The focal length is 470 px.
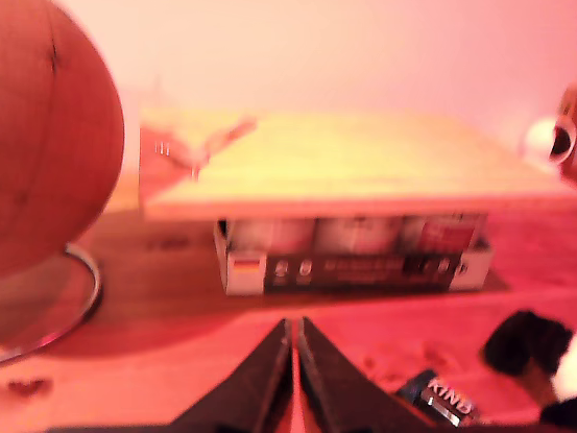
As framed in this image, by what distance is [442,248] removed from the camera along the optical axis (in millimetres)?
545

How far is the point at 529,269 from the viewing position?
638 millimetres

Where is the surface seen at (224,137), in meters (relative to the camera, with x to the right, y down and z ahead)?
(-0.074, -0.093, 0.555)

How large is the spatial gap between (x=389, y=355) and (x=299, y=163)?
21.7 cm

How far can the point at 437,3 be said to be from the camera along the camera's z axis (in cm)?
78.2

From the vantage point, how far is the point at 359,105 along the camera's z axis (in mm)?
831

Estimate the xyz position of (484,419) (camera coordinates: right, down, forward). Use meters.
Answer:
(0.168, 0.175, 0.403)

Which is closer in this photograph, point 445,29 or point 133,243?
point 133,243

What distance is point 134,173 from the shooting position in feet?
2.567

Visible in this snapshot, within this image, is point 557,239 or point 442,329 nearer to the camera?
point 442,329

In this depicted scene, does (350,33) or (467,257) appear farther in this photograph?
(350,33)

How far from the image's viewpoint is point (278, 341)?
0.113 m

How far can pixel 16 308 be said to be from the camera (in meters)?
0.468

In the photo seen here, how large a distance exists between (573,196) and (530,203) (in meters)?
0.054

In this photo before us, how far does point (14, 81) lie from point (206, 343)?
0.272m

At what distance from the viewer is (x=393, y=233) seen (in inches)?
20.78

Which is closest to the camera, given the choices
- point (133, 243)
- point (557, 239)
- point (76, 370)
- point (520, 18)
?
point (76, 370)

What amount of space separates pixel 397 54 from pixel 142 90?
0.419m

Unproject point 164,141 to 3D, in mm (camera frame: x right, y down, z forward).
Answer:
(-136, -82, 519)

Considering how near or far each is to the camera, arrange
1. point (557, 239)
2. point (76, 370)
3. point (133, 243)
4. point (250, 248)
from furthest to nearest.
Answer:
point (557, 239), point (133, 243), point (250, 248), point (76, 370)

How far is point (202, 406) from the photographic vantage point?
84mm

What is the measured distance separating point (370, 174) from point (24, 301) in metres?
0.379

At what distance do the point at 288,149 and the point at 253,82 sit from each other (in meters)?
0.277
